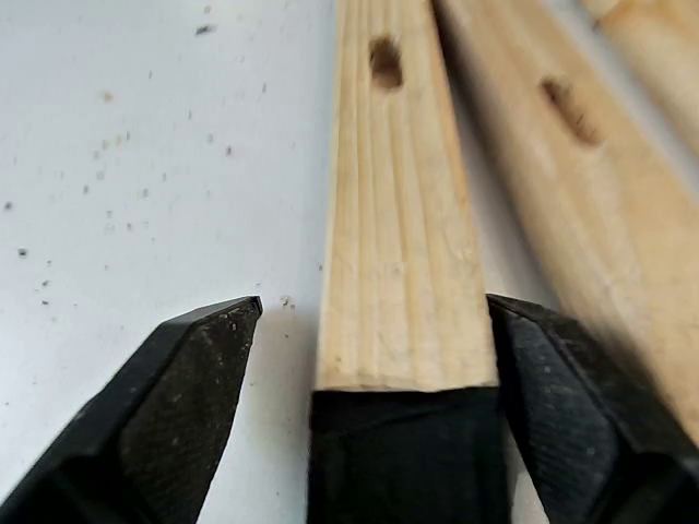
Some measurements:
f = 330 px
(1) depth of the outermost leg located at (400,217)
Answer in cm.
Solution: Estimated at 9.1 cm.
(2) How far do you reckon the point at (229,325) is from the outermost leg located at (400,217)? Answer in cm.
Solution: approx 5.2 cm
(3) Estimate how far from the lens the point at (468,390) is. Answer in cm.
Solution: It's about 6.8 cm away.
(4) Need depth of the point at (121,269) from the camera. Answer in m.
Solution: Looks like 0.111 m.
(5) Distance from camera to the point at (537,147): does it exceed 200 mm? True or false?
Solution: false
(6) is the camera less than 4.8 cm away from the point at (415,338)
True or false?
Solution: false
